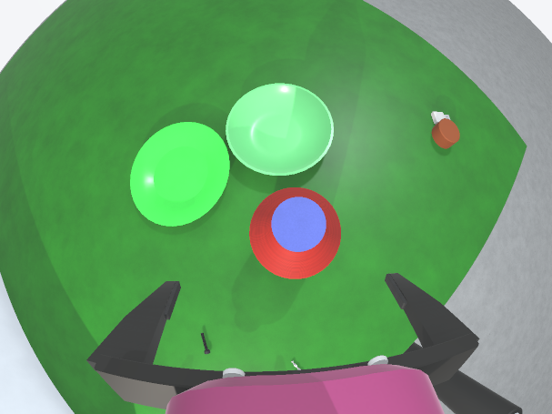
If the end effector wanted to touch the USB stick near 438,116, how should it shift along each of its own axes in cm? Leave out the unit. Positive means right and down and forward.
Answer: [+25.5, -8.0, +24.2]
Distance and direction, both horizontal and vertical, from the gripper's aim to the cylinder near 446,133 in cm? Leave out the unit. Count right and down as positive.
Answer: [+24.4, -5.7]
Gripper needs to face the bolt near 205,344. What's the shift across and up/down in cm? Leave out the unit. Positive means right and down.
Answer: [-7.8, +18.9]
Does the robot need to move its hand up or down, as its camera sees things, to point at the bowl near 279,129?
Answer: up
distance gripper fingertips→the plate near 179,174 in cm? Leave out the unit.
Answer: 25.5
